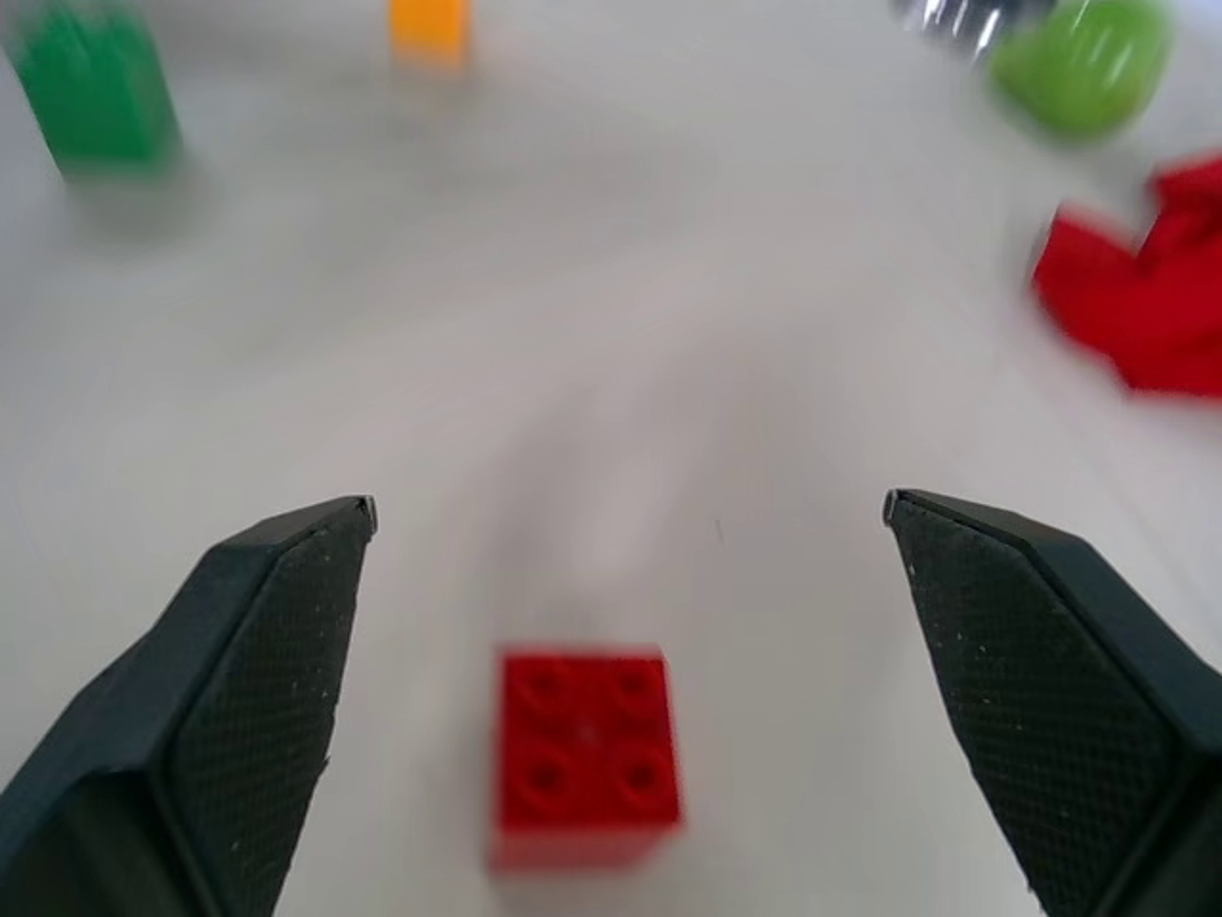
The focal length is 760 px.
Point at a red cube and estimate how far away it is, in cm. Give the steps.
Location: (583, 751)
Endpoints: (493, 760), (676, 760)
Size in pixels = 676 - 493 = 183 px
True size: about 3.1 cm
Distance = focal length * true size / size in pixels = 760 * 3.1 / 183 = 12.9 cm
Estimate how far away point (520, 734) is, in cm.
13.2
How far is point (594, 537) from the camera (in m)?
0.198
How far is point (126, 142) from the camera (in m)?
0.238
